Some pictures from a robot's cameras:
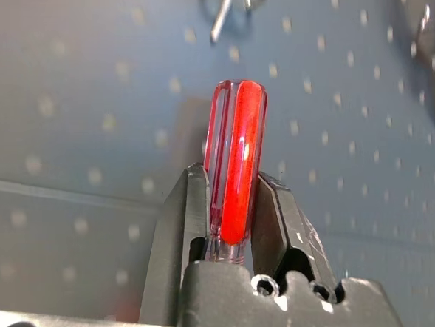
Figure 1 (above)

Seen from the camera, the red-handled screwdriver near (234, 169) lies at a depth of 4 in.
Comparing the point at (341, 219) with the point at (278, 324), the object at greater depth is the point at (341, 219).
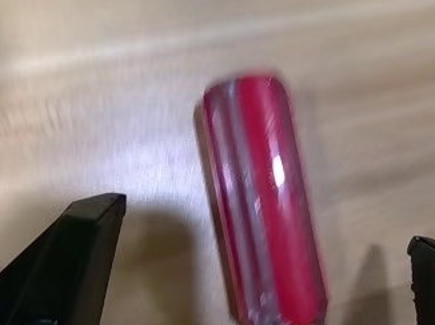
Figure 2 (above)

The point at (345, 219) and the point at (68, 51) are 3 in apart.
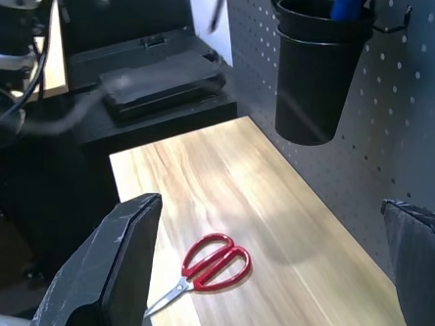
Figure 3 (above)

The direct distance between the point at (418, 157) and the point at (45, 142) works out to 30 in.
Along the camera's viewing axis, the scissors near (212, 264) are 20 in out.
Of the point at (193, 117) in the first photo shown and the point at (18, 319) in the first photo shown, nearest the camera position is the point at (18, 319) in the first photo shown.
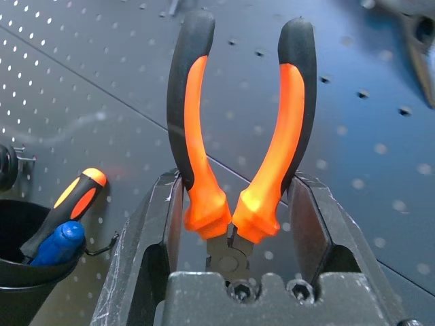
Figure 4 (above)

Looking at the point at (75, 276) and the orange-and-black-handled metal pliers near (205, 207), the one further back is the point at (75, 276).
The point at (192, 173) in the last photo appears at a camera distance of 5 in.
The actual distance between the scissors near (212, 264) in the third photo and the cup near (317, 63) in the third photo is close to 12 in.
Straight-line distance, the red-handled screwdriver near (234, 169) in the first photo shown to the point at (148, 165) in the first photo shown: 2 in.
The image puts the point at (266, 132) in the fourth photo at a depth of 8 in.
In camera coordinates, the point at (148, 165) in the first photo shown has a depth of 5 in.
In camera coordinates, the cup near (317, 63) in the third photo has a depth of 12 in.
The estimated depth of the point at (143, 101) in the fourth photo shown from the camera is 10 in.
